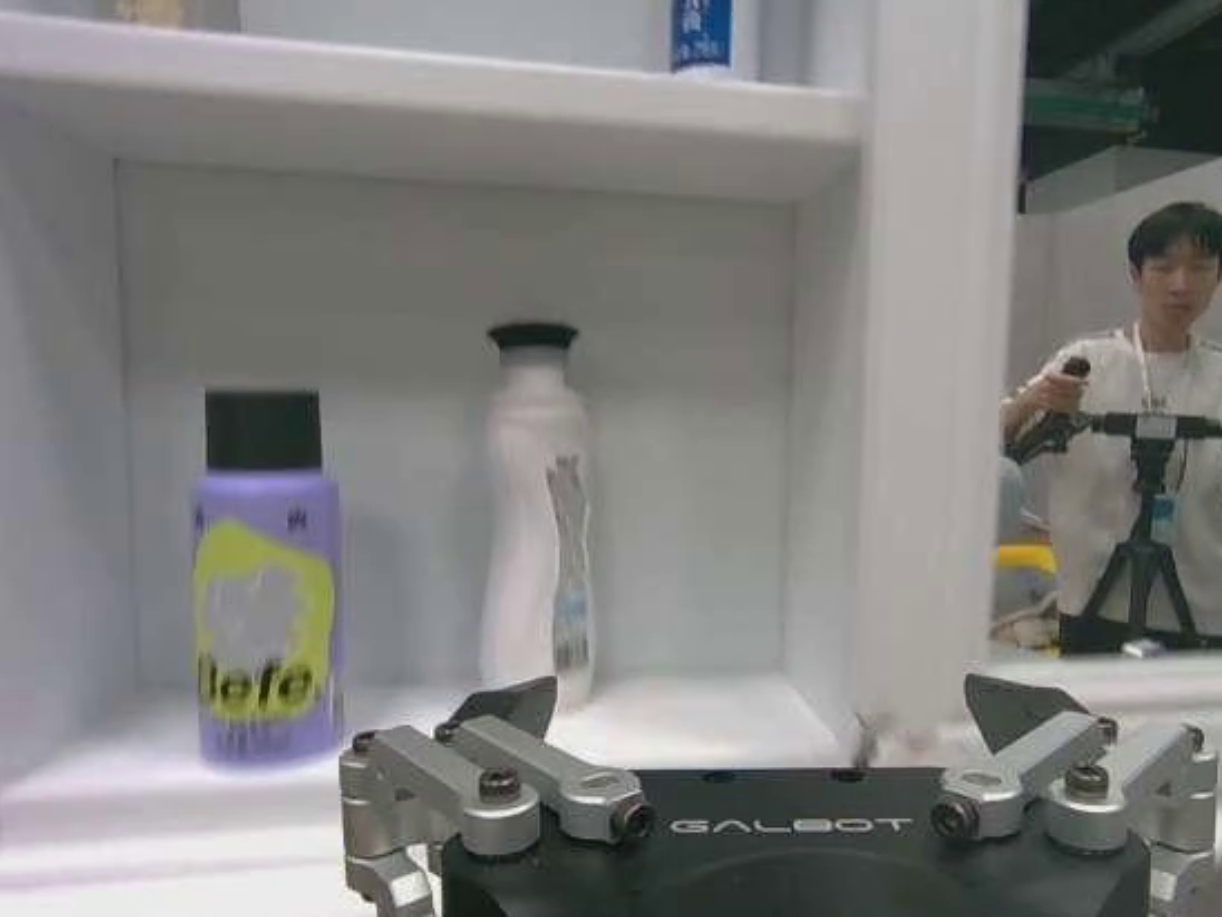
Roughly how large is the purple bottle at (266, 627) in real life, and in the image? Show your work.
Physical size ≈ 11.9 cm
Endpoints: (262, 390), (269, 760)
Size in the image = √((269 − 262)² + (760 − 390)²) = 370 px
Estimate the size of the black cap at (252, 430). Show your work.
Physical size ≈ 3.3 cm
Endpoints: (208, 430), (319, 430)
Size in the image = 319 − 208 = 111 px
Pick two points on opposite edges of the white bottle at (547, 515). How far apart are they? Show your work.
Physical size ≈ 3.4 cm
Endpoints: (495, 514), (587, 517)
Size in the image = √((587 − 495)² + (517 − 514)²) = 92 px
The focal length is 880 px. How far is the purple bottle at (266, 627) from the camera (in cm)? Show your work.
Depth = focal length × physical size ÷ size in the image = 880 × 11.9 ÷ 370 = 28.3 cm
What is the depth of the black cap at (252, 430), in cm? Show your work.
Depth = focal length × physical size ÷ size in the image = 880 × 3.3 ÷ 111 = 26.2 cm
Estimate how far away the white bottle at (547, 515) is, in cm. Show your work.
Depth = focal length × physical size ÷ size in the image = 880 × 3.4 ÷ 92 = 32.5 cm
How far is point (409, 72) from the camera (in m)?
0.26
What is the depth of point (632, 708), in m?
0.35
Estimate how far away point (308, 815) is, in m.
0.27
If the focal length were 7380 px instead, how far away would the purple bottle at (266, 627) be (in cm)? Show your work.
Depth = focal length × physical size ÷ size in the image = 7380 × 11.9 ÷ 370 = 237.4 cm
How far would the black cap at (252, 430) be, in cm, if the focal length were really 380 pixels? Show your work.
Depth = focal length × physical size ÷ size in the image = 380 × 3.3 ÷ 111 = 11.3 cm
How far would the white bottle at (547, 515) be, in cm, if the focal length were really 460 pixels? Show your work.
Depth = focal length × physical size ÷ size in the image = 460 × 3.4 ÷ 92 = 17.0 cm
